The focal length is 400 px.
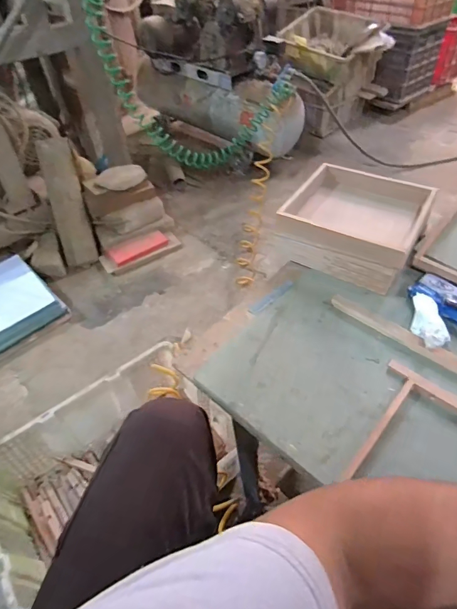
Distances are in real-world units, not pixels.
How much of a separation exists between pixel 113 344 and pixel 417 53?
2.313m

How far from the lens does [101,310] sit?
1375mm

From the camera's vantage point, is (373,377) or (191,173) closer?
(373,377)

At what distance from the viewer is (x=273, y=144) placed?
1.688 m

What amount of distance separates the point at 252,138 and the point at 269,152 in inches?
3.73

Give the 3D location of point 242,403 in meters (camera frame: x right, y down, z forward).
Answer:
(0.020, 0.135, 0.553)

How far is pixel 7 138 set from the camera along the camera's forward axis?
4.277 ft

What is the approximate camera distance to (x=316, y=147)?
2110mm

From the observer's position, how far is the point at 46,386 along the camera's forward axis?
119.5 centimetres

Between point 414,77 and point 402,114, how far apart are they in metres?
0.211

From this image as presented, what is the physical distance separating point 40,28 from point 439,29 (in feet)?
7.199

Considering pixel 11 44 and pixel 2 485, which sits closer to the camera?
pixel 2 485

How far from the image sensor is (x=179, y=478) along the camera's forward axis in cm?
50.4

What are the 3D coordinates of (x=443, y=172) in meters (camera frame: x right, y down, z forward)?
(1.163, -0.713, 2.060)

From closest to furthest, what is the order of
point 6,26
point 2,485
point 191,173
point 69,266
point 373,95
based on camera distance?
point 2,485
point 6,26
point 69,266
point 191,173
point 373,95

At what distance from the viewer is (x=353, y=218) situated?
2.357ft

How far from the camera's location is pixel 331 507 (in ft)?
0.893

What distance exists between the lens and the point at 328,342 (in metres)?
0.607

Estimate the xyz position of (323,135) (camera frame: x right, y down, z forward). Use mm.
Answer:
(532, -947, 2144)

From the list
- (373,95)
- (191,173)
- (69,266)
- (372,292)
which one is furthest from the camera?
(373,95)

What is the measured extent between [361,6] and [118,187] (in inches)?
75.01

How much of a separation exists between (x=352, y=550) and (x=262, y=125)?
1.671 meters

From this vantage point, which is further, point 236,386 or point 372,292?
point 372,292
